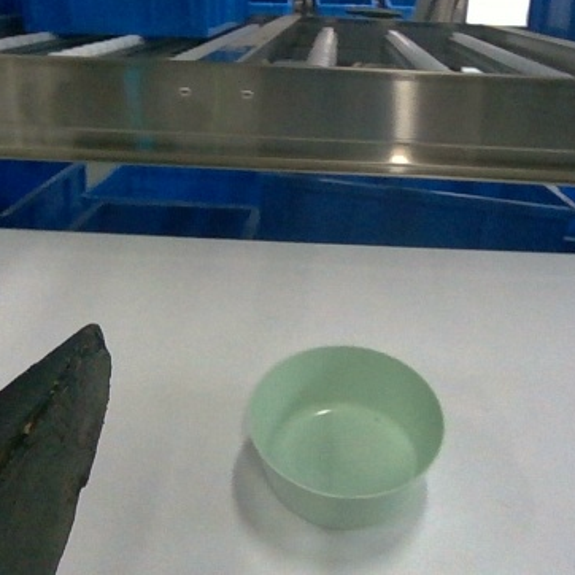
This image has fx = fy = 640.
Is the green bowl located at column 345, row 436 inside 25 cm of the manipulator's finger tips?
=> Nope.
